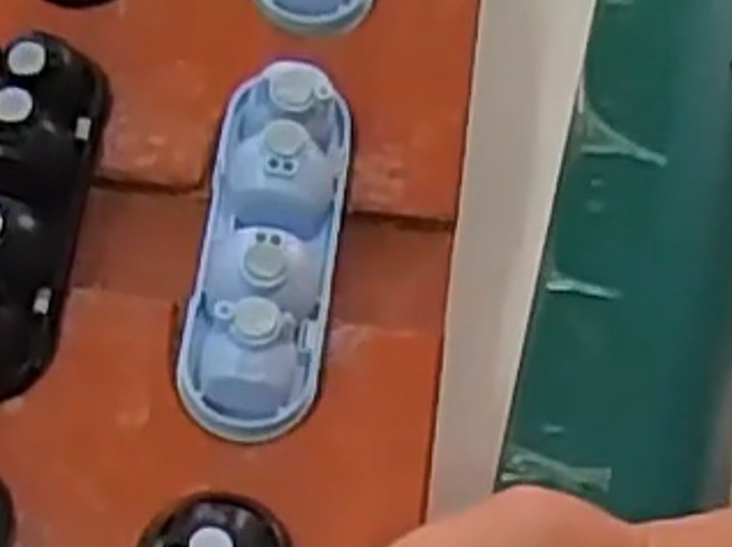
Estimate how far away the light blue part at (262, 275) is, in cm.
21.3
